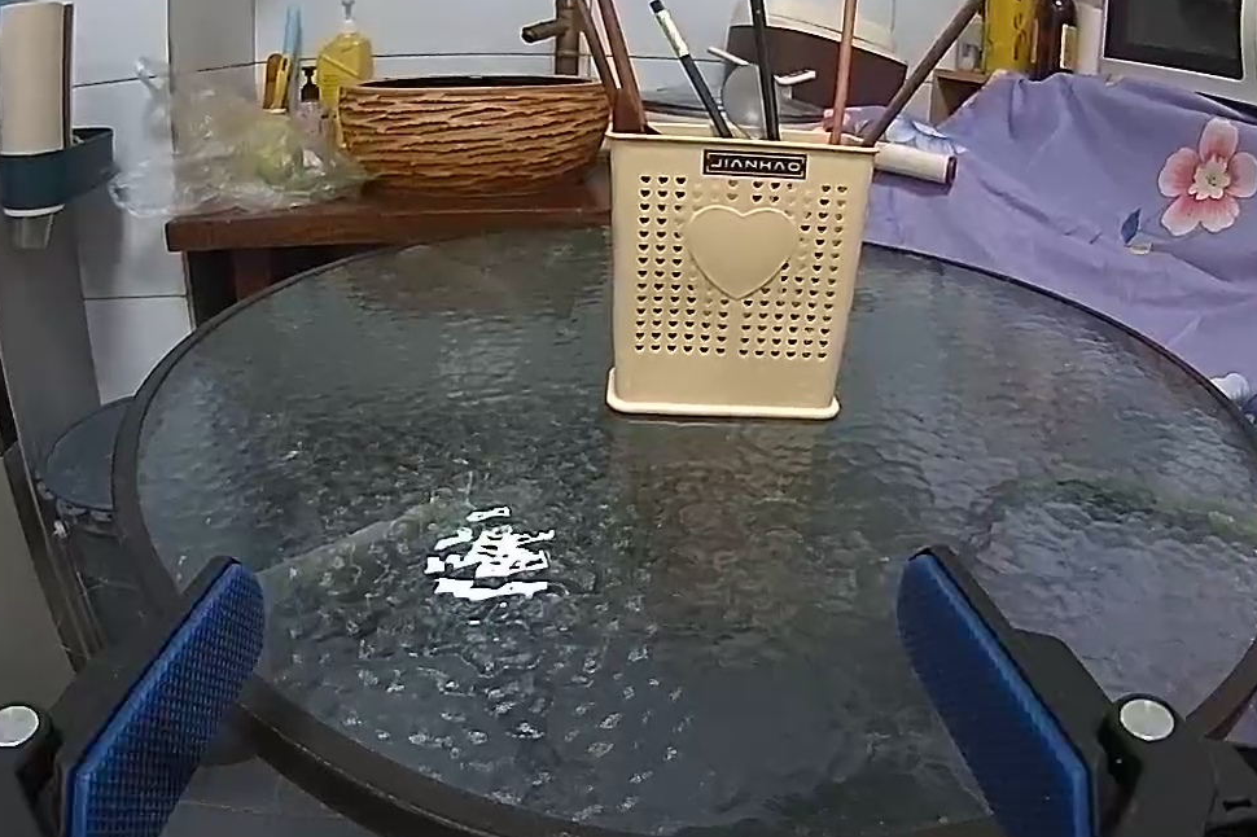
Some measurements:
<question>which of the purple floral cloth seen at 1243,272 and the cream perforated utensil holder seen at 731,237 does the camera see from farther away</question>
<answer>purple floral cloth</answer>
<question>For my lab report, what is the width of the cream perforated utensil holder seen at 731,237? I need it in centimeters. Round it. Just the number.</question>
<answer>13</answer>
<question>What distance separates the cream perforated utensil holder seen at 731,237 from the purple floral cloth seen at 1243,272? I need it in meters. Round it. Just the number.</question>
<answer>0.73</answer>
